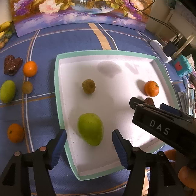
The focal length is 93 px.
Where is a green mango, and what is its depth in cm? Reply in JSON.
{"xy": [90, 129], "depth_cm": 12.4}
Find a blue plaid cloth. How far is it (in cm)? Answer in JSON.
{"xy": [75, 37], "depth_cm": 21.3}
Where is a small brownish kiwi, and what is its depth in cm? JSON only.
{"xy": [88, 86], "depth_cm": 15.6}
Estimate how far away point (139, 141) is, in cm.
15.9
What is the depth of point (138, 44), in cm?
24.6
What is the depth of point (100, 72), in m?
0.189
